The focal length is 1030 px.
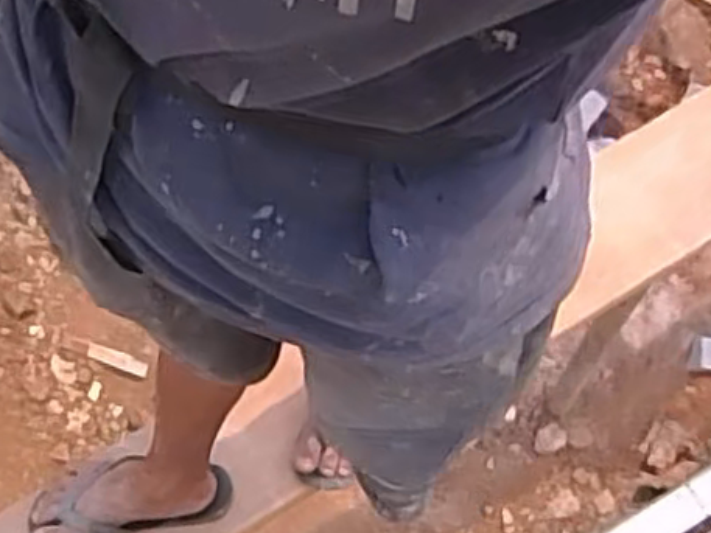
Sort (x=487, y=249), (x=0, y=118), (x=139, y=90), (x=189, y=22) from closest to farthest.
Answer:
(x=189, y=22) < (x=139, y=90) < (x=487, y=249) < (x=0, y=118)

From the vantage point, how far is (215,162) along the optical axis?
436 millimetres

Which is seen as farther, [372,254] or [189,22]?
[372,254]

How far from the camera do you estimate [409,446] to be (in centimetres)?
76.7

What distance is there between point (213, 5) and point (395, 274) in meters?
0.144

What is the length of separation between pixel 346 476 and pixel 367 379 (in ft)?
1.981

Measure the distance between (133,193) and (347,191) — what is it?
108 mm

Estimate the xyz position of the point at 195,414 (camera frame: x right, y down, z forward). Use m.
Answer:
(-0.160, 0.147, 1.012)

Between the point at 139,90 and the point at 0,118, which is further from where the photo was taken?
the point at 0,118

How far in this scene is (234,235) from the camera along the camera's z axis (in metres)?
0.446

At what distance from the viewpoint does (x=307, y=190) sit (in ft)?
1.428

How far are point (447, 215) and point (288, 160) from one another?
0.228ft

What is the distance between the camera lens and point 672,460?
2.772 metres

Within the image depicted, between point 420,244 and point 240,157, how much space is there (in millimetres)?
83

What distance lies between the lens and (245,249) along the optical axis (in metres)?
0.449

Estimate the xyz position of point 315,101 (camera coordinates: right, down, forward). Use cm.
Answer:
(-1.4, -5.5, 36.3)

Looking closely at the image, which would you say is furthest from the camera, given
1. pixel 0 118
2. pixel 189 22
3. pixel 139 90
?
pixel 0 118

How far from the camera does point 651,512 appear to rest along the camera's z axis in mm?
2633

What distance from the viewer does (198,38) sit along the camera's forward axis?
35.5 cm

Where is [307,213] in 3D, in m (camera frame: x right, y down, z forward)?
(-0.021, -0.022, 0.441)

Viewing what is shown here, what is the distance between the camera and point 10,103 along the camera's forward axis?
530mm

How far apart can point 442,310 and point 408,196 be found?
7.1cm
